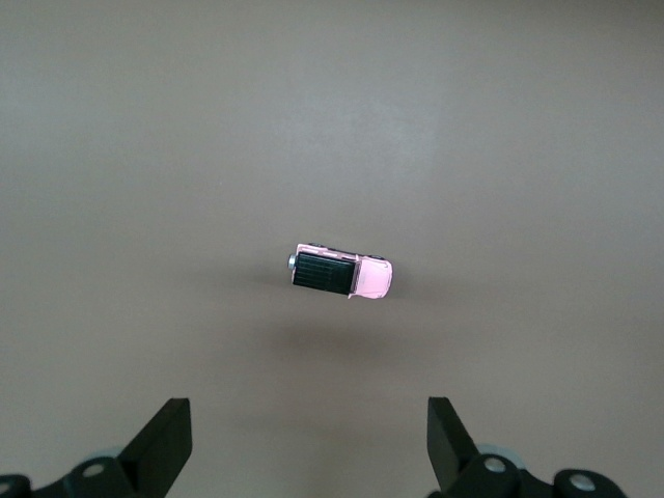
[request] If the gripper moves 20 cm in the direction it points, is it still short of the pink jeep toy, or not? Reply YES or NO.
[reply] YES.
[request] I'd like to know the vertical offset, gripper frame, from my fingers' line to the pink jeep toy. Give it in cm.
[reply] 1.7 cm up.
